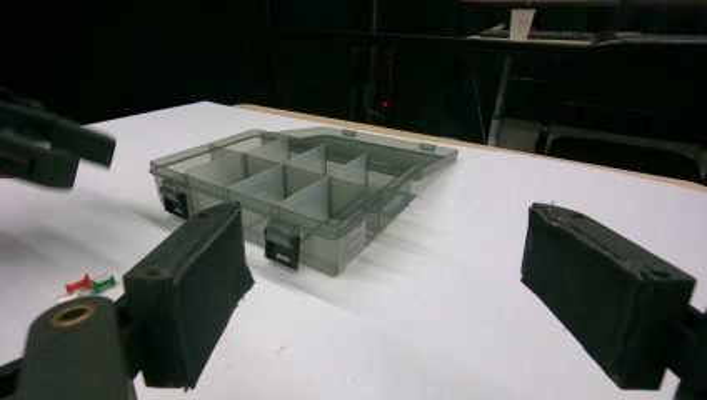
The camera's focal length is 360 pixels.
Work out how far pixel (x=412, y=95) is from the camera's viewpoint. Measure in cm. 182
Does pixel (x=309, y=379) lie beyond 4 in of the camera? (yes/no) yes
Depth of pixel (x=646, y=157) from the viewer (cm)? 103
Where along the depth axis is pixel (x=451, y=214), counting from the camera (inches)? 13
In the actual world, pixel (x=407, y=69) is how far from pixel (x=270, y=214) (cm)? 170
